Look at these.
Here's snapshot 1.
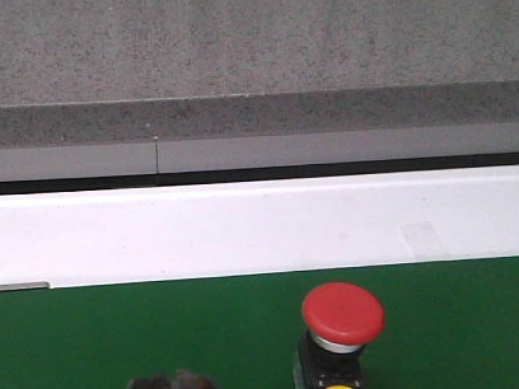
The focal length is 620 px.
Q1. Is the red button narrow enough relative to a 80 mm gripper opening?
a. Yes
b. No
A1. a

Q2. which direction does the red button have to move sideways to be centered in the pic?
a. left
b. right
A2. a

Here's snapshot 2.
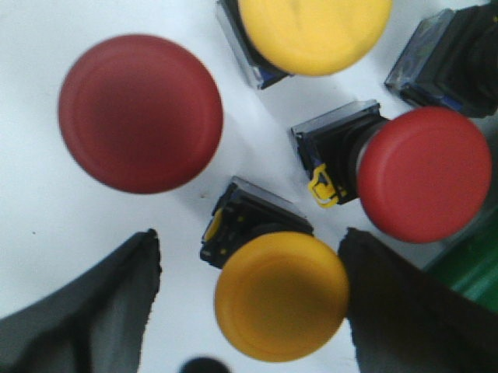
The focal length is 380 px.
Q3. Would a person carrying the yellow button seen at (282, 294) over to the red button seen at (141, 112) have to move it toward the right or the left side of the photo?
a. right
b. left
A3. b

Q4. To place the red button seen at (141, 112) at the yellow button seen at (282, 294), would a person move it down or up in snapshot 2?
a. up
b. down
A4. b

